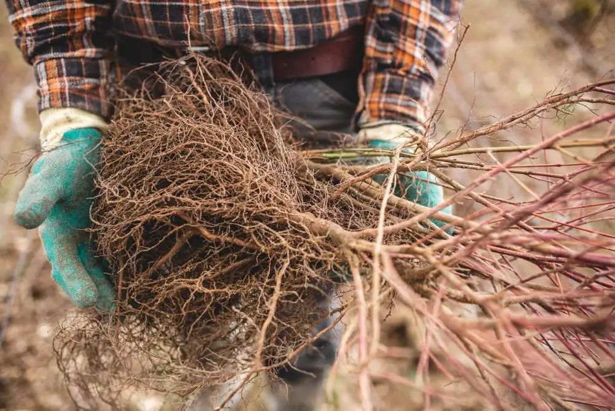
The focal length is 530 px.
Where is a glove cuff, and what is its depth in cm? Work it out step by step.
Position in the image: (66, 124)
Endpoints: (40, 130), (101, 117)
Span in the image = sqrt((101 - 40)^2 + (130 - 117)^2) = 62 px
True span: about 7.1 cm
Distance from the camera = focal length * true span / span in the image = 530 * 7.1 / 62 = 60.7 cm
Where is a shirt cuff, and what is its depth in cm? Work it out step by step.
Position in the image: (74, 84)
Endpoints: (36, 77), (106, 90)
Span in the image = sqrt((106 - 36)^2 + (90 - 77)^2) = 71 px
True span: about 8.1 cm
Distance from the camera = focal length * true span / span in the image = 530 * 8.1 / 71 = 60.5 cm
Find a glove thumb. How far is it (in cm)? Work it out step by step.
Position in the image: (37, 197)
Endpoints: (25, 227), (43, 159)
Span in the image = sqrt((43 - 25)^2 + (227 - 159)^2) = 70 px
True span: about 7.0 cm
Distance from the camera = focal length * true span / span in the image = 530 * 7.0 / 70 = 53.0 cm
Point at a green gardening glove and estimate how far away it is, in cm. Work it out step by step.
Position in the image: (67, 217)
Endpoints: (63, 134), (81, 307)
Span in the image = sqrt((81 - 63)^2 + (307 - 134)^2) = 174 px
True span: about 18.6 cm
Distance from the camera = focal length * true span / span in the image = 530 * 18.6 / 174 = 56.7 cm
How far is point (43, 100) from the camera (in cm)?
60.8
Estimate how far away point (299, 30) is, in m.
0.606
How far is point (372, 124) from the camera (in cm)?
65.5
